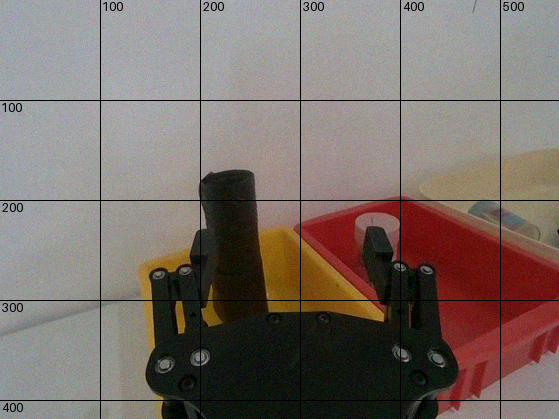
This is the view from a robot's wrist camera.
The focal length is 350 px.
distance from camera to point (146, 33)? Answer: ~33.5 cm
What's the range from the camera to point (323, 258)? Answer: ~37.3 cm
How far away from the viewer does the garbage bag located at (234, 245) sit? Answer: ~30.1 cm
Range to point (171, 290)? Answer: ~14.3 cm
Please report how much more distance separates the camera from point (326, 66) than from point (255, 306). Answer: ~9.2 cm
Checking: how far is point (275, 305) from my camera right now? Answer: ~40.6 cm
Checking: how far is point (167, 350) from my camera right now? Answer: ~10.9 cm
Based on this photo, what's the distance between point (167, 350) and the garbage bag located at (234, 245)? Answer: ~19.3 cm
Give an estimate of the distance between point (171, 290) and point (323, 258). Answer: ~24.9 cm
